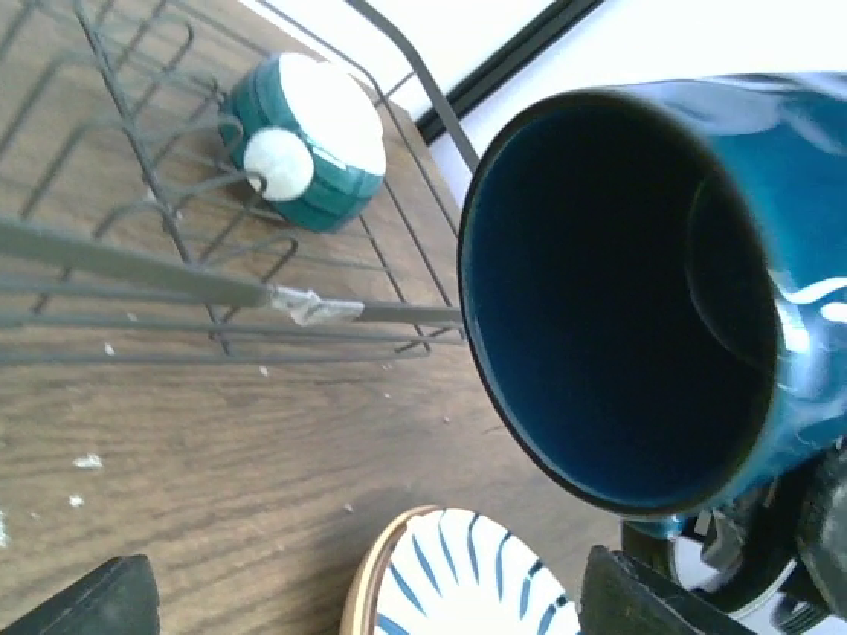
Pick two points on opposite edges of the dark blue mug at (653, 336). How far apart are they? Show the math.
True span ~ 8.2 cm
Edges: (653, 84), (653, 521)
Apparent span = 521 - 84 = 437 px
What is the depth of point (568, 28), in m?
0.729
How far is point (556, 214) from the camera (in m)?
0.153
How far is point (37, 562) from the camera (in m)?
0.191
